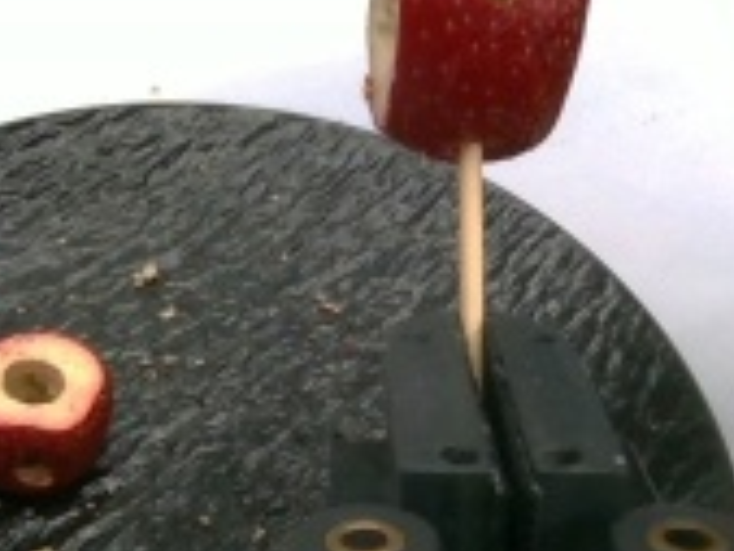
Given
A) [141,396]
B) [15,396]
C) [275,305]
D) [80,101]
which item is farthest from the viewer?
[80,101]

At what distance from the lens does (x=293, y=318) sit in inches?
8.89

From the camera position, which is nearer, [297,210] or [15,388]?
[15,388]

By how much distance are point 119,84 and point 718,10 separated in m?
0.27

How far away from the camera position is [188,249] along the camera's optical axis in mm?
233

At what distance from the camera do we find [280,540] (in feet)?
0.60

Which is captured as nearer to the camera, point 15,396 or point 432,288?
point 15,396

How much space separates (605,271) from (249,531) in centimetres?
11.4

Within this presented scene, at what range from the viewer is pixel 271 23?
1.116 feet

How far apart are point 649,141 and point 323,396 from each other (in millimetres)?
183

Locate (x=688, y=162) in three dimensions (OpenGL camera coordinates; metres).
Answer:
(0.112, 0.039, -0.332)

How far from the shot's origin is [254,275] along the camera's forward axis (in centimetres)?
23.2

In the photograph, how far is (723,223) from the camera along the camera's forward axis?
31.0 centimetres

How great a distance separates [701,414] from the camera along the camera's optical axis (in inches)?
8.31

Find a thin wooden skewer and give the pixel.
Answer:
(471, 236)

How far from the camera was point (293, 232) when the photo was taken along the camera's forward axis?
0.797ft

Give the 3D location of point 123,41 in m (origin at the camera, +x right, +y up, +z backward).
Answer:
(-0.079, 0.076, -0.314)

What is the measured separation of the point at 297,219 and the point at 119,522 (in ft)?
0.32
